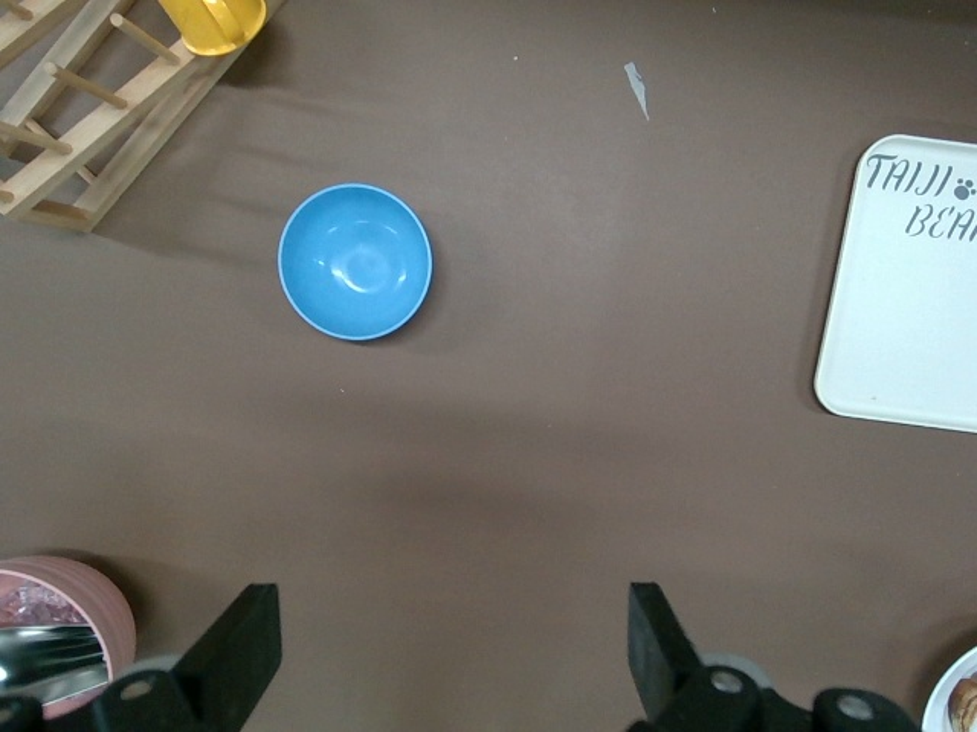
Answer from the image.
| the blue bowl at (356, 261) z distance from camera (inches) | 21.7 |
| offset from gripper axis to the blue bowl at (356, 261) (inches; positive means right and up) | [-4.7, 5.2] |
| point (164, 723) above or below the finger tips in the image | below |
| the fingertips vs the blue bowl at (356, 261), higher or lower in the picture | lower |
